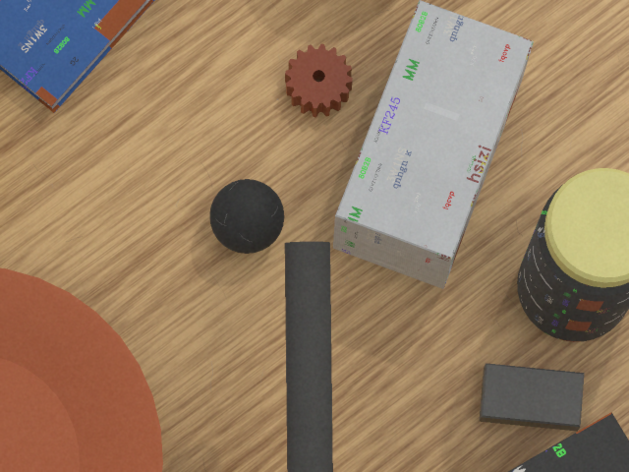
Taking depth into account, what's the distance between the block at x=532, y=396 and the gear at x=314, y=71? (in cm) 21
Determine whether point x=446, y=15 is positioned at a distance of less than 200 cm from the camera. Yes
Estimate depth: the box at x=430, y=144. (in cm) 126
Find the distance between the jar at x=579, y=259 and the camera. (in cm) 117
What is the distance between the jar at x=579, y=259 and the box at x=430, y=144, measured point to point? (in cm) 12
